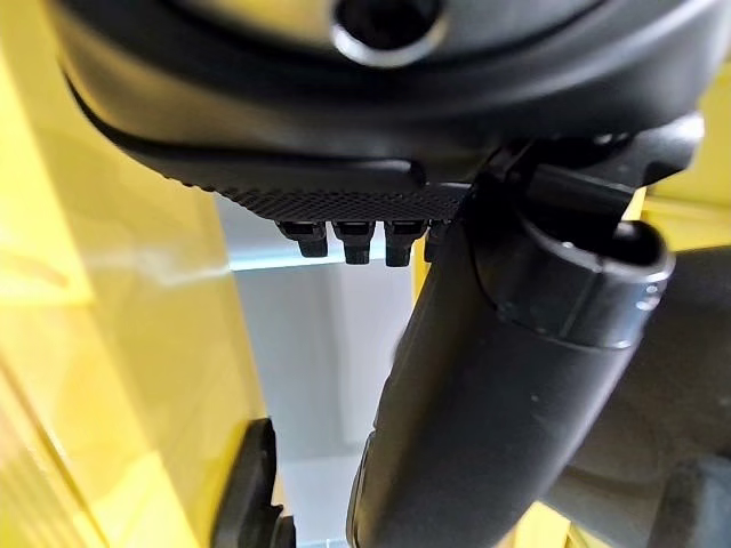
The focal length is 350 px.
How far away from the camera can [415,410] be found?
0.08 meters

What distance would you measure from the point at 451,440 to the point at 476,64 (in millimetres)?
71

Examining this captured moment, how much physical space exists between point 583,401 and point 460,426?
0.02 m

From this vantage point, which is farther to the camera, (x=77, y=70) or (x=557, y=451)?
(x=557, y=451)

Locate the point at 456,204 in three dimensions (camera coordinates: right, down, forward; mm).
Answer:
(18, -20, 85)

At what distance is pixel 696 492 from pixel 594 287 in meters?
0.14

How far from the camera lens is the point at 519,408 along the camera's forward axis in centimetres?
6.8

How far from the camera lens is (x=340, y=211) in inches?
3.67

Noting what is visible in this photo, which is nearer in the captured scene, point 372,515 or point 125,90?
point 125,90

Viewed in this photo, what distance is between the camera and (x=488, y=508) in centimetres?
8.5

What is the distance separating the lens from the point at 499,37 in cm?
4.3

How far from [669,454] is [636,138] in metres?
0.14

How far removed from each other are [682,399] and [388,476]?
0.389ft

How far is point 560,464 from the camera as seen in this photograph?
0.08m

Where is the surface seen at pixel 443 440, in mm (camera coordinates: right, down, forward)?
(14, 34, 78)

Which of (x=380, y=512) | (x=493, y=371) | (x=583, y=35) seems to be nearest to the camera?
(x=583, y=35)

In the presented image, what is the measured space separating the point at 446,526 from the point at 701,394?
0.361 feet

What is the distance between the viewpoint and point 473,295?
64 mm

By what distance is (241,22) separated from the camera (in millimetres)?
43

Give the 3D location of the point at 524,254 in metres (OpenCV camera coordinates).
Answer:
(0.023, -0.005, 0.057)

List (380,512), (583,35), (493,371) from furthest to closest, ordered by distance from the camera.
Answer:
(380,512) → (493,371) → (583,35)

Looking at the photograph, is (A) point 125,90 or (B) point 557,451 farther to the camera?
(B) point 557,451

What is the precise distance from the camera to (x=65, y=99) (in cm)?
29.6
